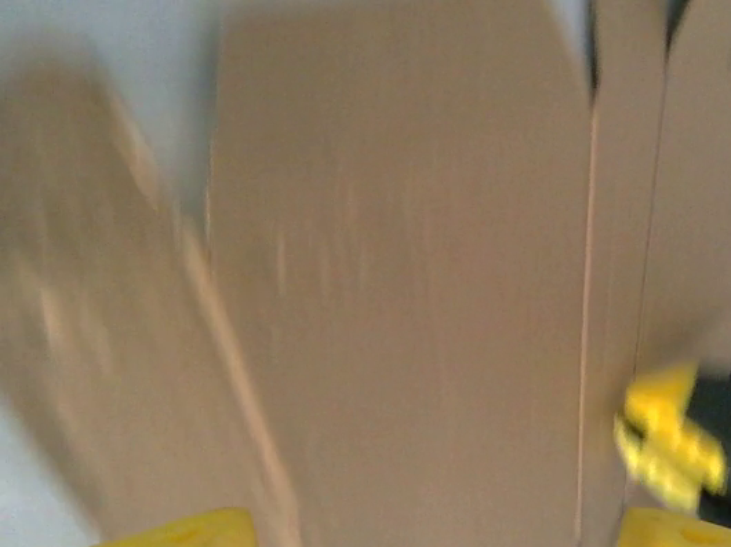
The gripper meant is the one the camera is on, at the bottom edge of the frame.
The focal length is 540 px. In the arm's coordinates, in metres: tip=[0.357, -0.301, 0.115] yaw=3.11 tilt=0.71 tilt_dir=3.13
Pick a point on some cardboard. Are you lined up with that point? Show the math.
Cardboard: at (400, 155)
Going straight down, the gripper lands at: (223, 349)
Gap right in the picture ≈ 0.064 m
Gap up in the picture ≈ 0.050 m
Picture right, in the arm's axes = (cos(yaw), sin(yaw)) = (cos(3.11), sin(3.11)) = (-1.000, 0.032)
Picture up, in the arm's axes = (-sin(yaw), cos(yaw)) = (-0.032, -1.000)
Move = gap right * picture right + gap up * picture up = 0.064 * (-1.000, 0.032) + 0.050 * (-0.032, -1.000) = (-0.066, -0.048) m
New position = tip + move = (0.357, -0.301) + (-0.066, -0.048) = (0.291, -0.349) m
Length of the move = sqrt((-0.066)^2 + (-0.048)^2) = 0.082 m
Lined up (within 0.02 m)? 0.082 >= 0.02, so no
